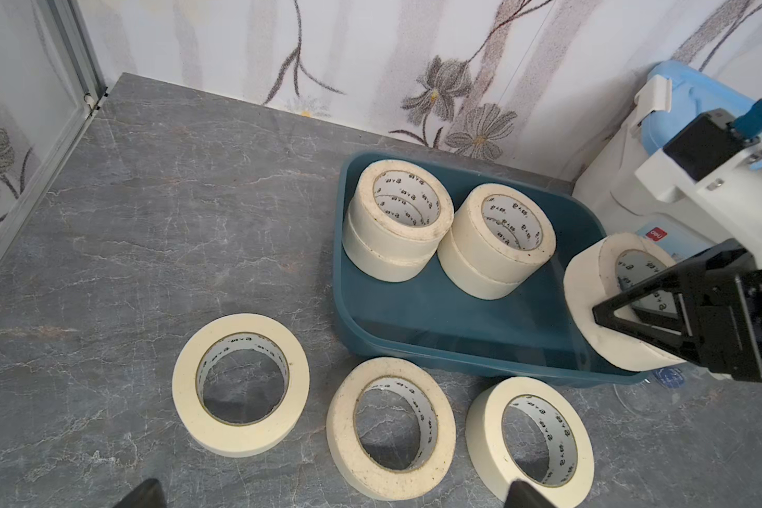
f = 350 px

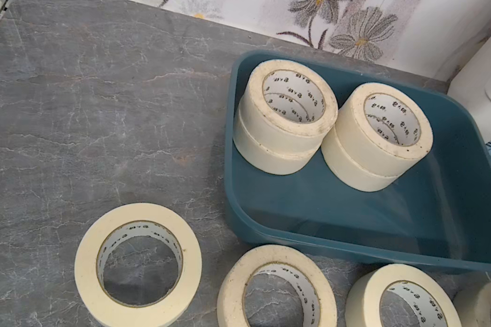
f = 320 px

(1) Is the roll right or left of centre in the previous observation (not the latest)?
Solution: left
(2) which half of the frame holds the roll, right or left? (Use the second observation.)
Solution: left
